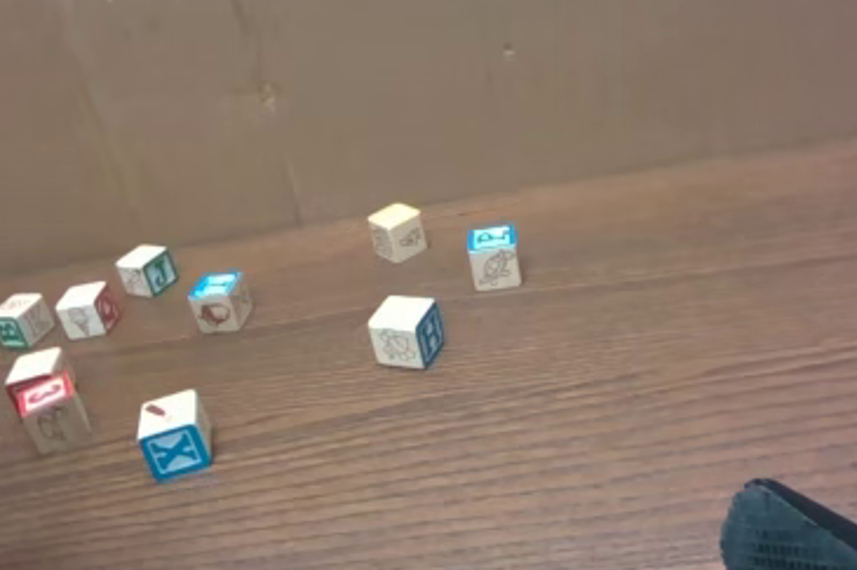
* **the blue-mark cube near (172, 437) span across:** 0.037 meters
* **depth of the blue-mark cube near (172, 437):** 0.390 meters
